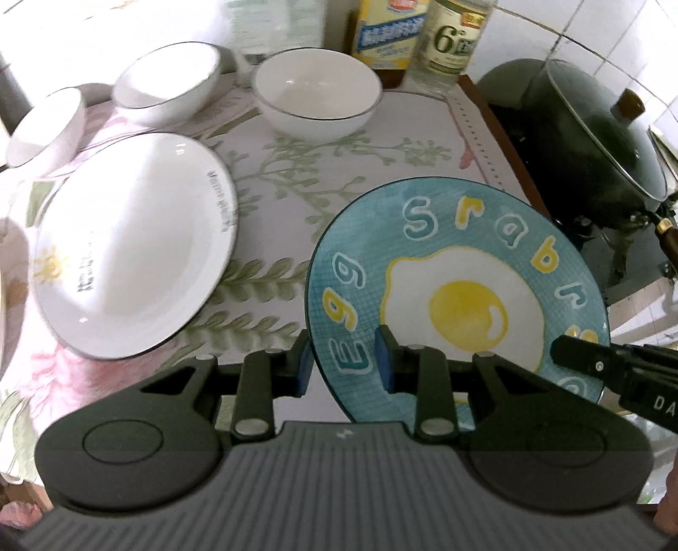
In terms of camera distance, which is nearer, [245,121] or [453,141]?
[245,121]

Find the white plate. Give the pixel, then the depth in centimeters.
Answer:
[131, 246], 22.2 centimeters

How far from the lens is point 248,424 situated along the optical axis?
0.06m

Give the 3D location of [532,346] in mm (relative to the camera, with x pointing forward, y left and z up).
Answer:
(187, -125, -52)

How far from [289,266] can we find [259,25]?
239 millimetres

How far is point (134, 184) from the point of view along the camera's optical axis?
23.2 cm

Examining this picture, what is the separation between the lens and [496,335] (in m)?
0.20

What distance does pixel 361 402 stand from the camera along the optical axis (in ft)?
0.47

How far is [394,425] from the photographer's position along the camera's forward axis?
6.3cm

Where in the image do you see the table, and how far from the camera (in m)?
(423, 126), 0.354 m

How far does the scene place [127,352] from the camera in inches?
7.64

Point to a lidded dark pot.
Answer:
(593, 140)

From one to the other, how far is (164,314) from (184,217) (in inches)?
3.22

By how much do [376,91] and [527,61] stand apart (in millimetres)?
302

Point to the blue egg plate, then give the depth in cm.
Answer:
[458, 296], 20.9 cm

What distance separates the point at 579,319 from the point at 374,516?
20.6 centimetres

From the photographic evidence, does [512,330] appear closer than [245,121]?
Yes

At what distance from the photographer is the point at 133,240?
0.736 ft

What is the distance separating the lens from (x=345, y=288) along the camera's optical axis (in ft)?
0.62

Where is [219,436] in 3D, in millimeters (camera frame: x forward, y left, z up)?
(58, 27, -36)

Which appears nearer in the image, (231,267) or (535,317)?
(535,317)
